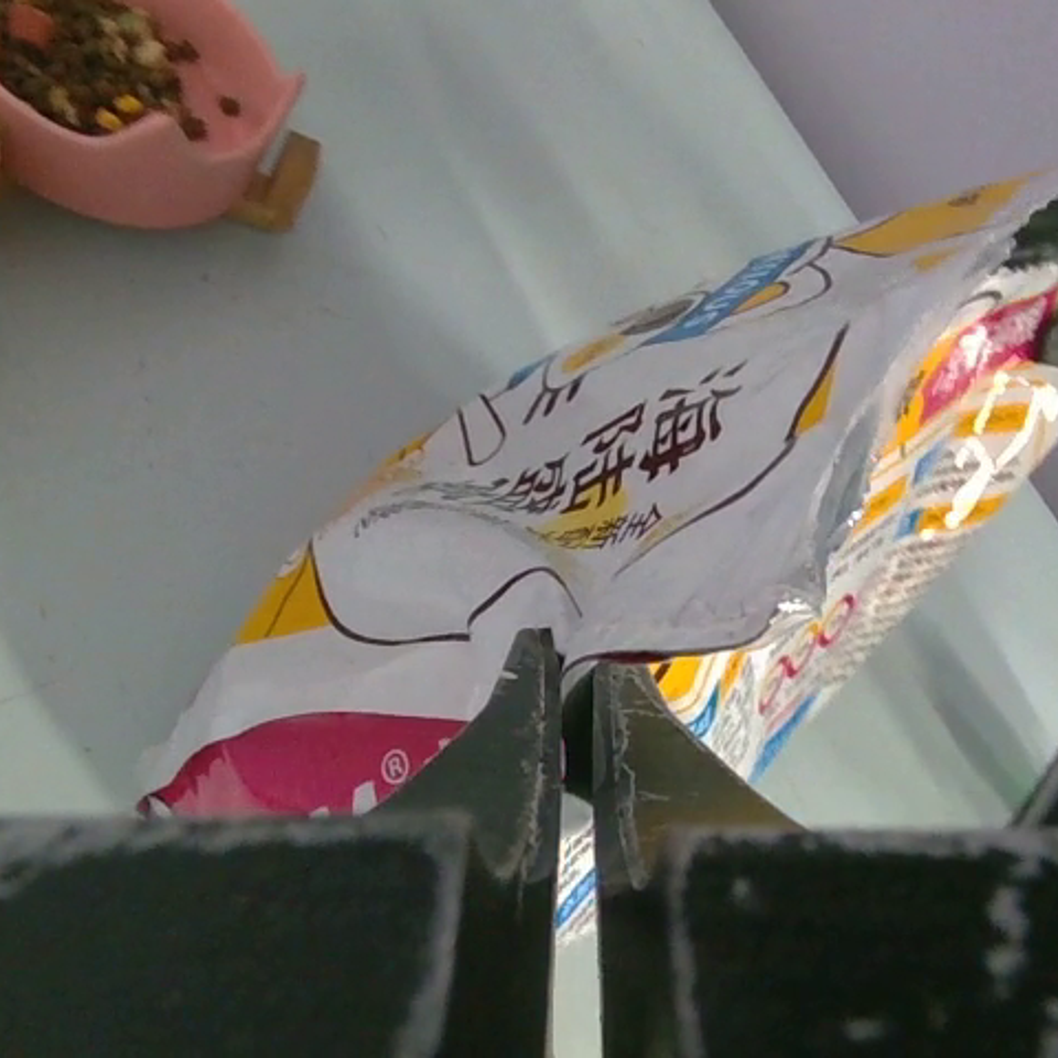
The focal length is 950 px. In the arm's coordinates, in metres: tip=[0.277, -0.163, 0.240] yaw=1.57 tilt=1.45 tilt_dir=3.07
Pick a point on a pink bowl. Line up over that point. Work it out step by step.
Pink bowl: pixel (137, 177)
Where the gripper would land: (224, 900)
Offset right in the image ≈ -0.096 m
Offset up in the image ≈ 0.250 m
Image right, in the arm's axes = (cos(yaw), sin(yaw)) = (cos(1.57), sin(1.57)) = (0.001, 1.000)
Image up, in the arm's axes = (-sin(yaw), cos(yaw)) = (-1.000, 0.001)
Move = offset right × image right + offset up × image up = -0.096 × (0.001, 1.000) + 0.250 × (-1.000, 0.001) = (-0.250, -0.096) m
Goal = tip + move = (0.277, -0.163) + (-0.250, -0.096) = (0.027, -0.259) m
Distance to move = √((-0.250)² + (-0.096)²) = 0.268 m
Lined up to begin with (within 0.02 m)? 0.268 ≥ 0.02, so no
